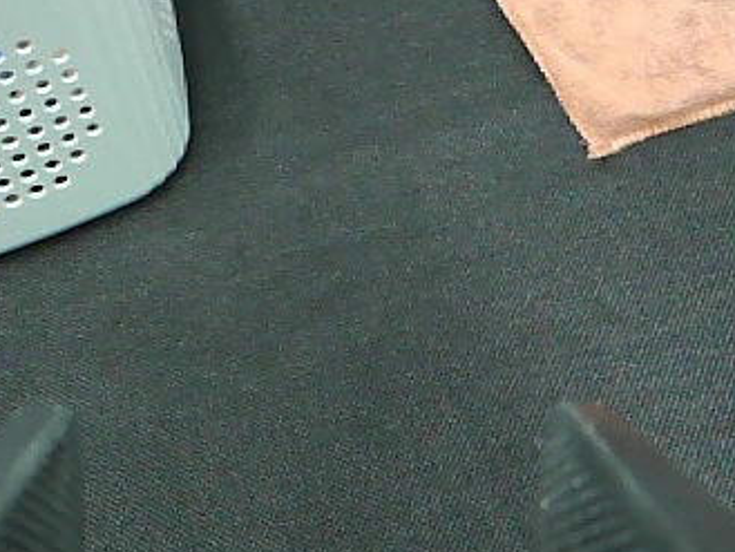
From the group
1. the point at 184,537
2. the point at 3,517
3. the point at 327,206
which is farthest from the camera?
the point at 327,206

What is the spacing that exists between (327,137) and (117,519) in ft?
0.605

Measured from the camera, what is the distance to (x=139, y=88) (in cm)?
40.4

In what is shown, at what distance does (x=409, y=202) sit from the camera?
0.452 meters

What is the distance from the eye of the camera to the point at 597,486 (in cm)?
10.4

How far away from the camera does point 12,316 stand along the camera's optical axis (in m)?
0.438

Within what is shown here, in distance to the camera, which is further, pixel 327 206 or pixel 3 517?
pixel 327 206

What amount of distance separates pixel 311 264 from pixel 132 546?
126 mm

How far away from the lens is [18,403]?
41.4 cm

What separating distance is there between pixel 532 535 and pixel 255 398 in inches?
4.26

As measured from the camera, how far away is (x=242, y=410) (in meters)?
0.404

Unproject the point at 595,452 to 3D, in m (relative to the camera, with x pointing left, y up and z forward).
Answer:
(-0.021, -0.016, 0.106)

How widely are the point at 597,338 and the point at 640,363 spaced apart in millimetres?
17

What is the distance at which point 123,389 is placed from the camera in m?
0.413

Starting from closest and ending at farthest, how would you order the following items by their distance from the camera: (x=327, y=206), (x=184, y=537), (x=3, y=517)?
1. (x=3, y=517)
2. (x=184, y=537)
3. (x=327, y=206)

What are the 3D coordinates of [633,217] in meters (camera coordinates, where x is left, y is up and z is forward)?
(-0.103, 0.023, 0.436)

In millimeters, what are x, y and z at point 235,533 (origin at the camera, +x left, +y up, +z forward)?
(45, -86, 377)

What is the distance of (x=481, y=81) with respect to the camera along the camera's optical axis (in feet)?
1.597

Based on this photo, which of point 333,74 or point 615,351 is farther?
point 333,74

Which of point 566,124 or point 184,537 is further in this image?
point 566,124

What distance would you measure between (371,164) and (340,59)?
6.7 cm

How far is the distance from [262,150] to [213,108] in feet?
0.122

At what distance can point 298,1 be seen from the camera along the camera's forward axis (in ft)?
1.739
